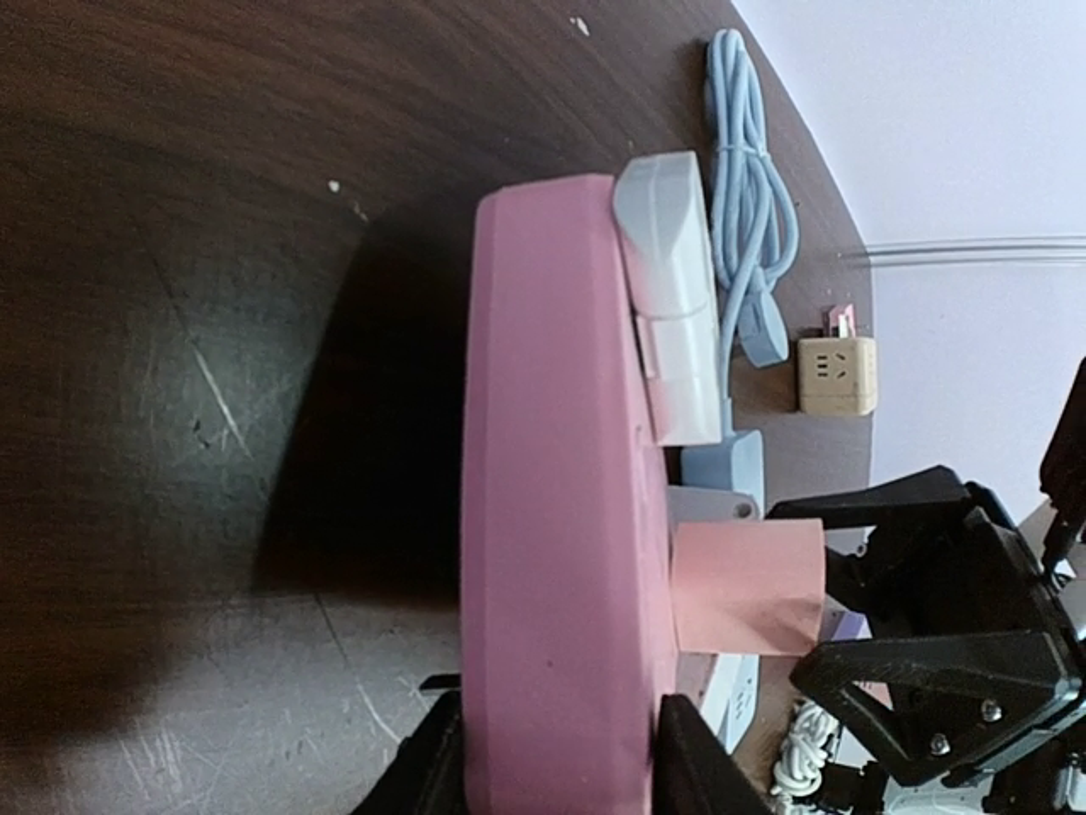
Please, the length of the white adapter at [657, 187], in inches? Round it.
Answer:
It's about 2in long.
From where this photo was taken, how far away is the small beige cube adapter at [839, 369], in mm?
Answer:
Estimated at 383mm.
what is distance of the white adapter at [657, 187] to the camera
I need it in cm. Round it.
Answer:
It's roughly 10cm from the lens.
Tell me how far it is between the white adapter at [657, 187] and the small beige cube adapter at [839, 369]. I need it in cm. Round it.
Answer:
My estimate is 34cm.
